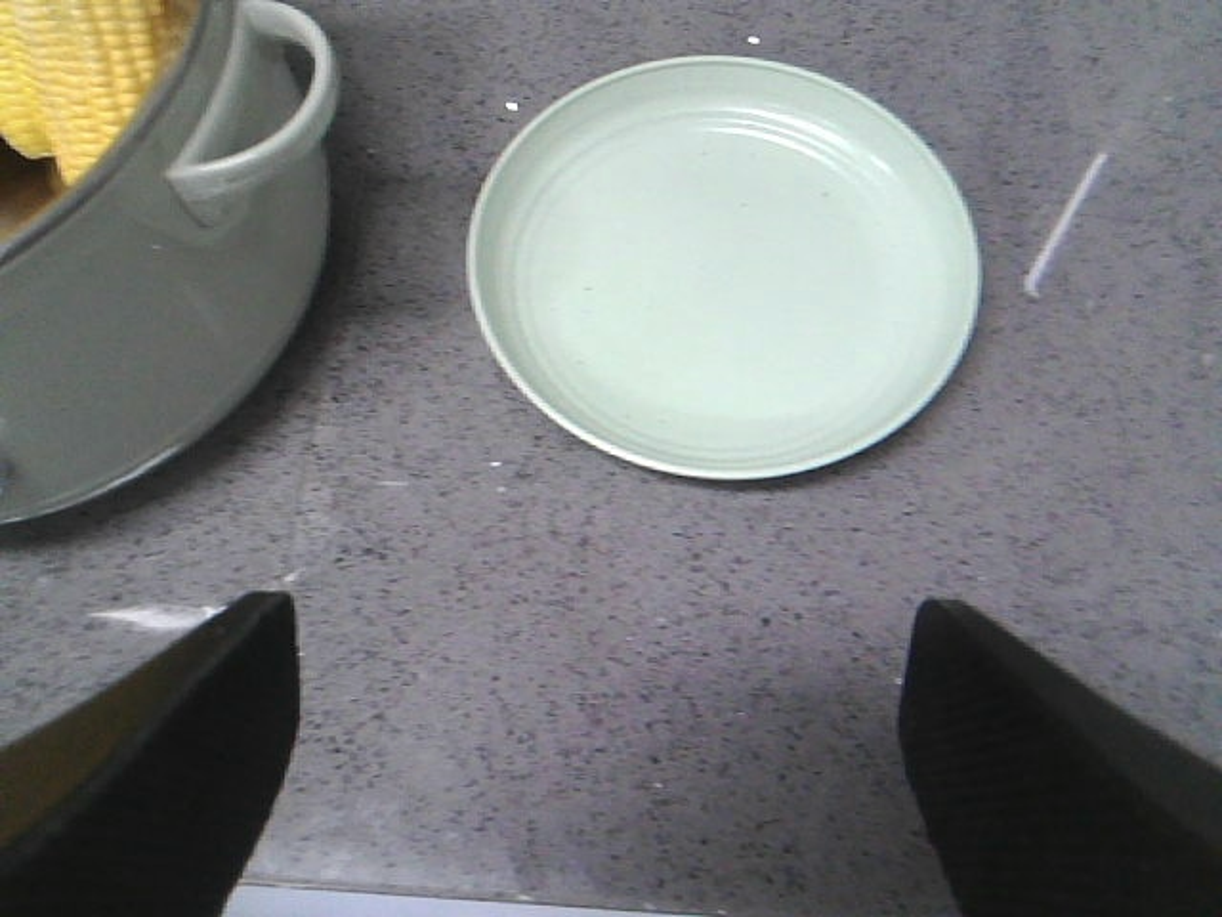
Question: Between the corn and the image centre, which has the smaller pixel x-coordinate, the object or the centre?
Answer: the object

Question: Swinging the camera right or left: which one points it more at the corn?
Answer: left

